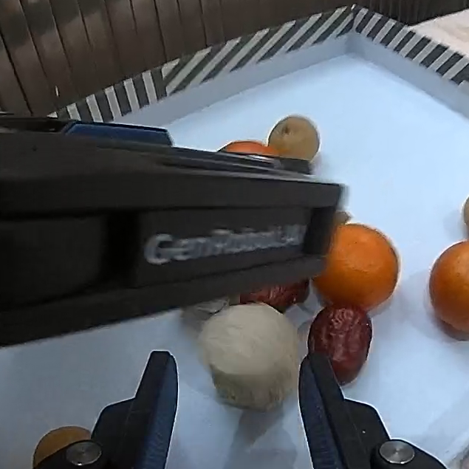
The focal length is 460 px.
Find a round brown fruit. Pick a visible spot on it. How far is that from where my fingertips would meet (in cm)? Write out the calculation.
Where the fingertips would meet: at (233, 376), depth ≈ 12.9 cm
Round brown fruit: at (339, 331), depth ≈ 13.7 cm
Ahead = object depth − fingertip depth = 13.7 − 12.9 = 0.8 cm
Right of the fingertips ≈ 3.3 cm
Down from the fingertips ≈ -1.1 cm
Straight-line distance = √(ahead² + right² + down²) = √(0.8² + 3.3² + (-1.1)²) = 3.6 cm
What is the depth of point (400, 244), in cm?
17.8
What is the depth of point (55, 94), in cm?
33.3
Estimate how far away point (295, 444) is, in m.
0.133
